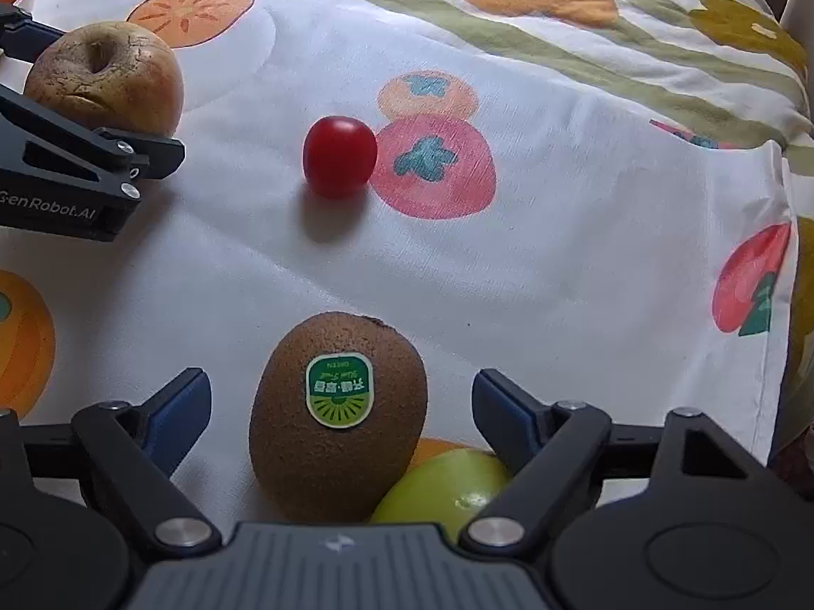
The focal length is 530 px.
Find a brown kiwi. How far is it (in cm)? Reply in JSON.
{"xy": [316, 471], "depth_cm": 13.1}
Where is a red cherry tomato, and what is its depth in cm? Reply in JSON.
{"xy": [339, 148], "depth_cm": 20.7}
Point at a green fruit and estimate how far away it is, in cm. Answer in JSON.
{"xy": [451, 487], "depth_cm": 12.0}
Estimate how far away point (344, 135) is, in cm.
20.8
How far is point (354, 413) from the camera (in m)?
0.134
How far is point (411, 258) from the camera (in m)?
0.203
